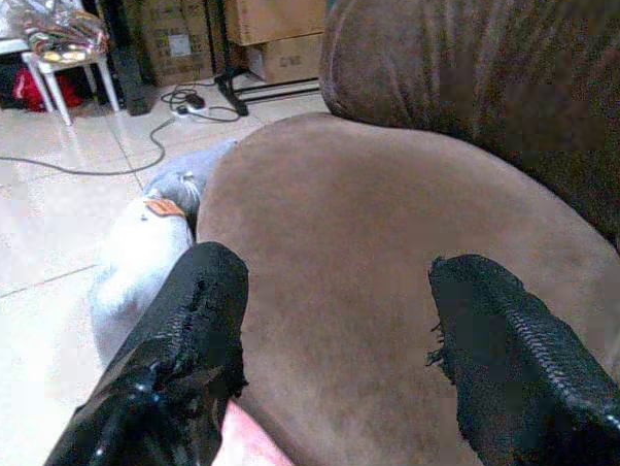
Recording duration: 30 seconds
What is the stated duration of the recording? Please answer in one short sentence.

The stated duration of the recording is 30 seconds.

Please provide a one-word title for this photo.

Indoors

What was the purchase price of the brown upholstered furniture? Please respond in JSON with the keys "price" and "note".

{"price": null, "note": "The purchase price cannot be determined from the photo."}

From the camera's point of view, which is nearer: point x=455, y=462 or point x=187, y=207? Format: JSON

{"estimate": "point x=455, y=462"}

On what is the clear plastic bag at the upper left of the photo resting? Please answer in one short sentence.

The clear plastic bag is resting on a small white stool.

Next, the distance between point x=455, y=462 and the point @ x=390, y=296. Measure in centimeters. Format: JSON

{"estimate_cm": 15.3}

